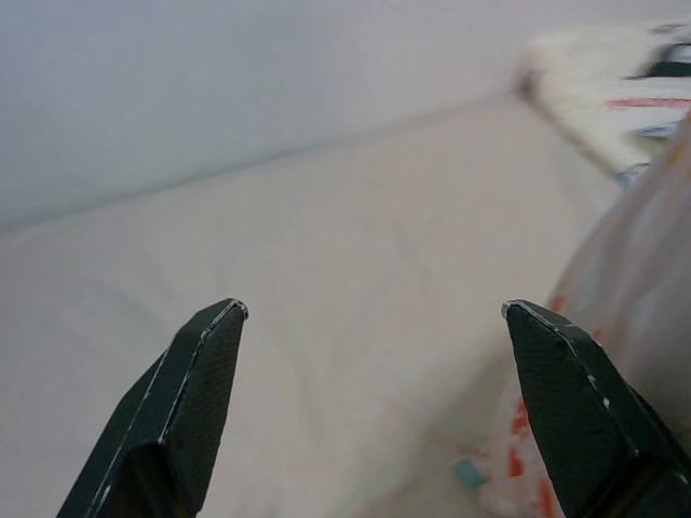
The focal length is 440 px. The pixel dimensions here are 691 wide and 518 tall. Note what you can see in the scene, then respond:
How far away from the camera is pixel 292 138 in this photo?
851 millimetres

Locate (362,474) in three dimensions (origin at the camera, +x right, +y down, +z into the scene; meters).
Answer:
(0.012, 0.192, 0.387)

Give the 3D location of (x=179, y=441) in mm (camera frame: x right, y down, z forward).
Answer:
(-27, 30, 70)

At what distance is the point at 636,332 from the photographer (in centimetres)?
9.7

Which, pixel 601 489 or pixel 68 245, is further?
pixel 68 245

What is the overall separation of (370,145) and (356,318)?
0.452 metres

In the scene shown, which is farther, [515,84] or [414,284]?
[515,84]

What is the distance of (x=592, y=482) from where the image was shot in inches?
2.90

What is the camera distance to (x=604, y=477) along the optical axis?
7.1 cm

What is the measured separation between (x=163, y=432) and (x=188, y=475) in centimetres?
1.2

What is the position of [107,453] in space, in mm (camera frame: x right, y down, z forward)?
(-35, 28, 63)

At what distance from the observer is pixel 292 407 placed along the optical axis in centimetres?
43.8

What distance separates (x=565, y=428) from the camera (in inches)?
3.25

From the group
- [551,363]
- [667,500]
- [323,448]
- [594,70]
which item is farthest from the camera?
[594,70]

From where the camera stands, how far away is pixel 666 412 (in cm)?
8.2

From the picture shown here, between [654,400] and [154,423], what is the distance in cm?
9.1

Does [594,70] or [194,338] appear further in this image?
[594,70]

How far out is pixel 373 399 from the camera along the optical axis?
0.437 metres

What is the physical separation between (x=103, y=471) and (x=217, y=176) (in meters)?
0.829

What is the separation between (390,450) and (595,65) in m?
0.815

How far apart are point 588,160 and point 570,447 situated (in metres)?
0.726

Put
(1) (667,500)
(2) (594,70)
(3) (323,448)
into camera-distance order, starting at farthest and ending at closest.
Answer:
1. (2) (594,70)
2. (3) (323,448)
3. (1) (667,500)

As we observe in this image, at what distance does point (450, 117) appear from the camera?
2.878 ft
